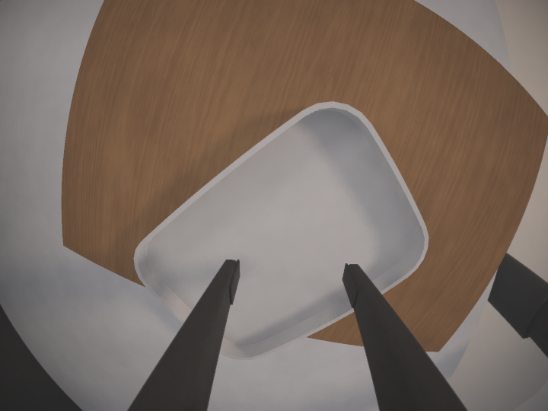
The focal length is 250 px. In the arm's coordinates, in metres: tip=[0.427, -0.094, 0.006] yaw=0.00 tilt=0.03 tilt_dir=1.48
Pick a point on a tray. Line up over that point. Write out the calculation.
Tray: pixel (289, 231)
Where the gripper would land: (290, 245)
Gap right in the image ~ -0.002 m
Gap up in the image ~ 0.010 m
Image right, in the arm's axes = (cos(yaw), sin(yaw)) = (cos(0.00), sin(0.00)) = (1.000, 0.000)
Image up, in the arm's axes = (-sin(yaw), cos(yaw)) = (0.000, 1.000)
Move = gap right * image right + gap up * image up = -0.002 * (1.000, 0.000) + 0.010 * (0.000, 1.000) = (-0.002, 0.010) m
Target = tip + move = (0.427, -0.094) + (-0.002, 0.010) = (0.425, -0.084) m
Distance to move = sqrt((-0.002)**2 + 0.010**2) = 0.010 m
Already lined up (within 0.02 m)? 0.010 < 0.02, so yes
